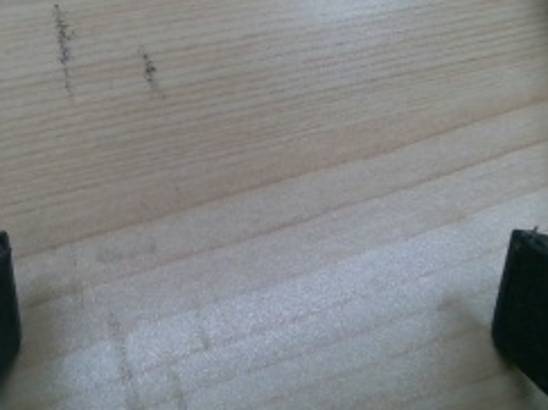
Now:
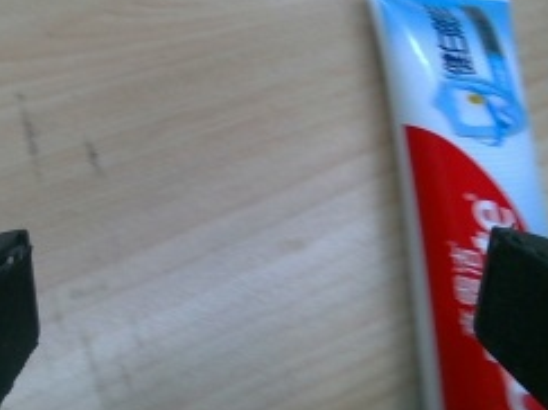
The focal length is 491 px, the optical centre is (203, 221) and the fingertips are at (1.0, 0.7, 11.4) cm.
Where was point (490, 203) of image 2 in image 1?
out of view
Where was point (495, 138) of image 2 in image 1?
out of view
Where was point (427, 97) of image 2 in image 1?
out of view
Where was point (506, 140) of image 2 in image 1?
out of view
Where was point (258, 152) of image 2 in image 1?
[389, 86]
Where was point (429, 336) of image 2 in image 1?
out of view
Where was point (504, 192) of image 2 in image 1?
out of view
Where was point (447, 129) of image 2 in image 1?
out of view
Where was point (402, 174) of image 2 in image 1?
out of view
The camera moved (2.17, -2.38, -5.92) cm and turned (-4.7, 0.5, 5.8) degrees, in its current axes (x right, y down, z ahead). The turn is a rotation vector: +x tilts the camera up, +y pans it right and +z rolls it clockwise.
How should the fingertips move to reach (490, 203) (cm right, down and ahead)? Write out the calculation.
Same point in image 1: out of view, so can't triangulate
Depth by eye ≈ 13.8 cm
Right of the camera = (x − centre x) × depth / focal length = (490 − 203) × 13.8 / 491 = 8.1 cm
Down from the camera = (y − centre y) × depth / focal length = (203 − 221) × 13.8 / 491 = -0.5 cm
Offset = (right, down, depth) − fingertips = (8.1, -0.5, 13.8) − (1.0, 0.7, 11.4) = (7.1, -1.2, 2.4) cm
Between the fingers? no
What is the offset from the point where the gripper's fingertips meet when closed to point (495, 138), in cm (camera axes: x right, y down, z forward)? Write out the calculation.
Same point in image 1: out of view, so can't triangulate
Depth by eye ≈ 14.9 cm
Right of the camera = (x − centre x) × depth / focal length = (495 − 203) × 14.9 / 491 = 8.9 cm
Down from the camera = (y − centre y) × depth / focal length = (138 − 221) × 14.9 / 491 = -2.5 cm
Offset = (right, down, depth) − fingertips = (8.9, -2.5, 14.9) − (1.0, 0.7, 11.4) = (7.9, -3.2, 3.5) cm
Between the fingers? no
